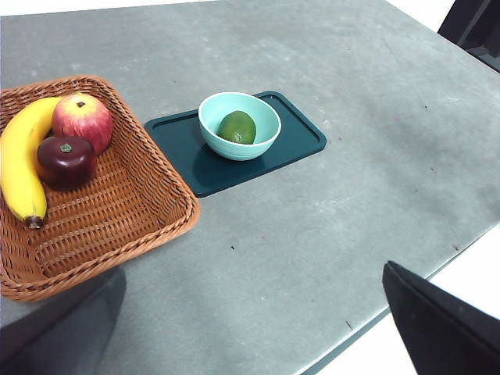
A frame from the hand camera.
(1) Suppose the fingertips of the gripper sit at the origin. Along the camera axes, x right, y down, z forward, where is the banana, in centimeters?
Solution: (-27.0, -10.4, 30.2)
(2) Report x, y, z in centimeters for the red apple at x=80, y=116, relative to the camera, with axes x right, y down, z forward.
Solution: (-20.6, -8.4, 42.0)
